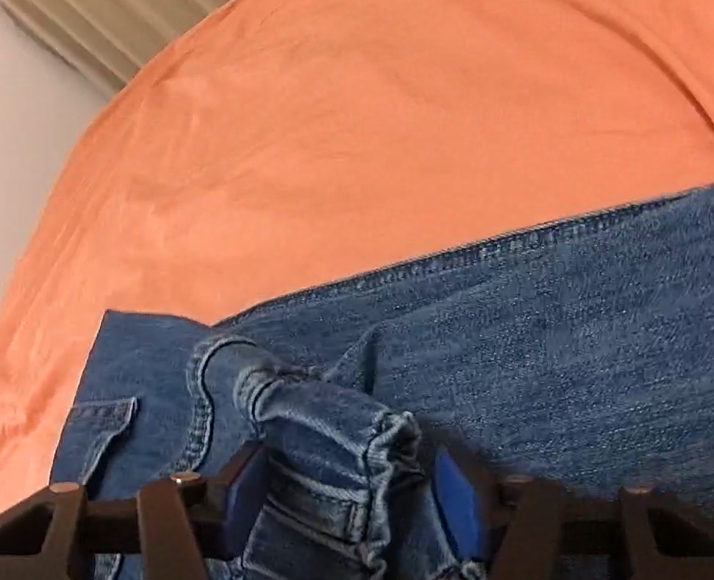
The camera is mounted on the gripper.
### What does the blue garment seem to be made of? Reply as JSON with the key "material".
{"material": "denim"}

### Figure out whether the orange sheet @ <432, 46> or the point at <95, 33> is nearer the camera. Reply in plain English.
The nearer one is the orange sheet @ <432, 46>.

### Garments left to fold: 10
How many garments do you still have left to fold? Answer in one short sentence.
I have 10 garments left to fold.

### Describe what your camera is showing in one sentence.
A pair of blue jeans lies partly bunched up on an orange cloth, with my two gripper fingers reaching in at the bottom of the view.

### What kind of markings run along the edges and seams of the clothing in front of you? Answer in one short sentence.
Lines of stitching run along the seams.

